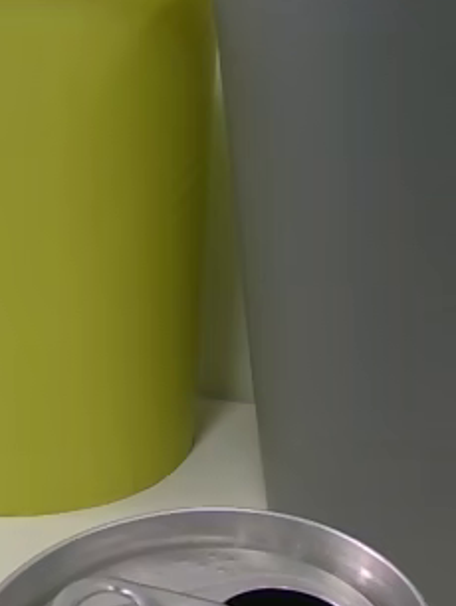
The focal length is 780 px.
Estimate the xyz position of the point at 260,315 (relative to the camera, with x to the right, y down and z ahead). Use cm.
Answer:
(1.3, 0.6, 30.4)

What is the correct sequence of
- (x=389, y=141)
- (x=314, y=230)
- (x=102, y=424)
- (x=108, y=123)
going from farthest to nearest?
1. (x=102, y=424)
2. (x=108, y=123)
3. (x=314, y=230)
4. (x=389, y=141)

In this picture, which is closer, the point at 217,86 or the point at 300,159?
the point at 300,159

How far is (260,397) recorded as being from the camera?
0.325m

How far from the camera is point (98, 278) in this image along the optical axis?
332 millimetres

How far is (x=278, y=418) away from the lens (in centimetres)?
31.1

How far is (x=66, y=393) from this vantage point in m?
0.344

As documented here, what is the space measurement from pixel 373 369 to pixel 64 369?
141 millimetres

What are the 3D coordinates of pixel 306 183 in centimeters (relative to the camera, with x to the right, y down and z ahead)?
(2.5, -3.8, 25.8)

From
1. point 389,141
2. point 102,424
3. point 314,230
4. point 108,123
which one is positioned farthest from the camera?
point 102,424

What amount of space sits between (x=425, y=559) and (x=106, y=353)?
0.161 m

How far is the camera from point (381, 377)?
26.6 cm

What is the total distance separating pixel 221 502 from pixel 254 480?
0.029 m

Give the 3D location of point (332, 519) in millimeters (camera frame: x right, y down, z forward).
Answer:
(41, 86, 301)

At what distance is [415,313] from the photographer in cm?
25.3

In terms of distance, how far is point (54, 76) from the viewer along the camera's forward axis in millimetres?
295

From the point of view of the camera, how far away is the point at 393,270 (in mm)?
250

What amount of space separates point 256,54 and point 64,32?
2.95 inches

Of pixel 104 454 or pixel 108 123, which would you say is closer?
pixel 108 123

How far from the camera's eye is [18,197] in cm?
30.8

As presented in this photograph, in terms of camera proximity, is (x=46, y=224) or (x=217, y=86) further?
(x=217, y=86)

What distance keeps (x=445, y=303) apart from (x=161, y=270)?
147 millimetres

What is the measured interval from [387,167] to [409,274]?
0.034 metres
